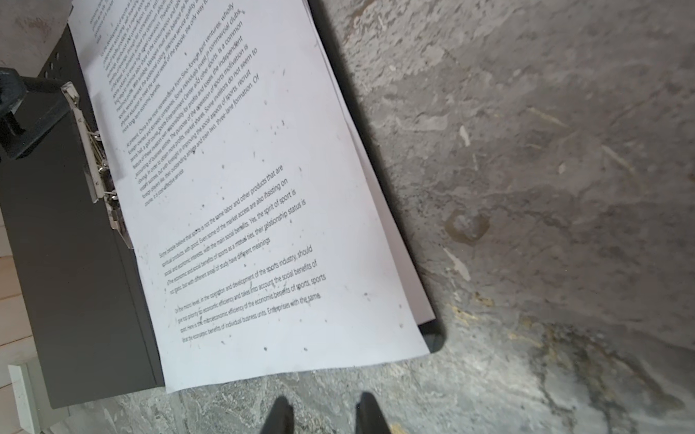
<question>How far does the camera sit from pixel (626, 103), in cm? Round it.</question>
<answer>Its depth is about 10cm.</answer>
<question>Which is farther out, pixel (390, 186) or pixel (230, 363)?</question>
<answer>Pixel (230, 363) lies farther out.</answer>
<question>Checking: how far is pixel (568, 272) from my camera right now, in cm? Round it.</question>
<answer>Pixel (568, 272) sits about 11cm away.</answer>
<question>How far into the scene is pixel (387, 95), counting from the camera, in cm? Round it.</question>
<answer>Approximately 13cm.</answer>
<question>how far away is pixel (365, 96) from the camera in this shot
In cm, please. Round it.</question>
<answer>Maybe 14cm.</answer>
<question>What depth does the camera see pixel (460, 237) at, in cm? Round it.</question>
<answer>Roughly 13cm.</answer>
<question>What's the straight distance from pixel (460, 237) over to pixel (390, 186), in cm? Round it.</question>
<answer>Approximately 3cm.</answer>
